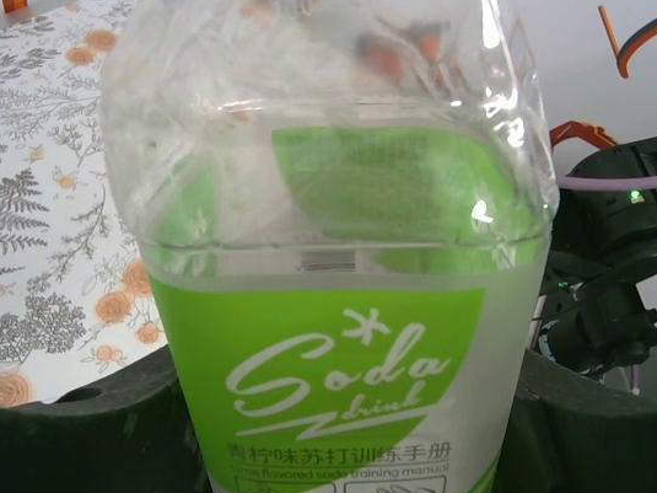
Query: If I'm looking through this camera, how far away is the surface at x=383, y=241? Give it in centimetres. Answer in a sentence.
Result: Seen from the camera, the surface at x=383, y=241 lies at a depth of 6.1 centimetres.
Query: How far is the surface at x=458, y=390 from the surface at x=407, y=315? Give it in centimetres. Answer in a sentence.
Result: The direct distance between the surface at x=458, y=390 and the surface at x=407, y=315 works out to 1.6 centimetres.
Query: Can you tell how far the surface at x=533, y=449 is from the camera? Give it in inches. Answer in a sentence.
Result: In camera coordinates, the surface at x=533, y=449 has a depth of 2.8 inches.
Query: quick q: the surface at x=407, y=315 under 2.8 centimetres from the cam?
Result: No
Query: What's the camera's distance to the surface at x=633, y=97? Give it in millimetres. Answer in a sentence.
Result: The camera sees the surface at x=633, y=97 at a depth of 632 millimetres.
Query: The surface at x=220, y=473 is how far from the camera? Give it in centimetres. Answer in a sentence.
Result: Relative to the camera, the surface at x=220, y=473 sits at a depth of 8.0 centimetres.
